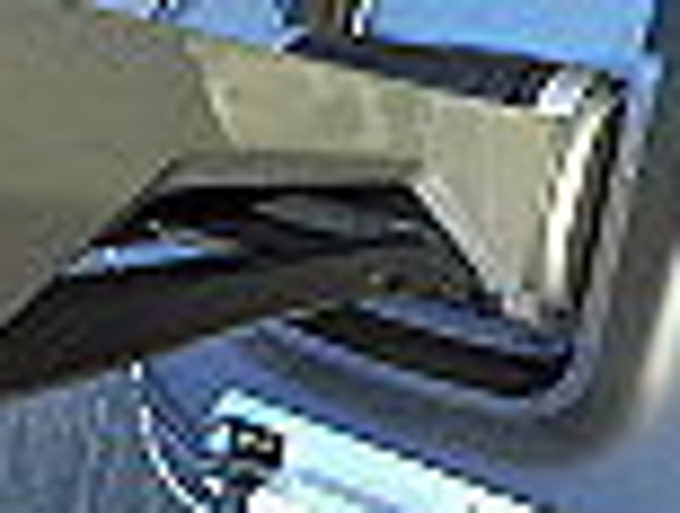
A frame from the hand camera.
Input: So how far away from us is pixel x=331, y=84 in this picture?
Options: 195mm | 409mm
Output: 195mm
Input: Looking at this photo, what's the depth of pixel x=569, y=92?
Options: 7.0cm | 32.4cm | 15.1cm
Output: 32.4cm
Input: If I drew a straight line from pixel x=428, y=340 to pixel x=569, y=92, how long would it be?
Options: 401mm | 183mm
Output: 183mm
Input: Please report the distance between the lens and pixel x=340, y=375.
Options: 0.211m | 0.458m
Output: 0.458m
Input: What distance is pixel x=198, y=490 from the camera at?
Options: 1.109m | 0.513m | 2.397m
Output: 0.513m
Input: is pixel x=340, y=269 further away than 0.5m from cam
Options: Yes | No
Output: No
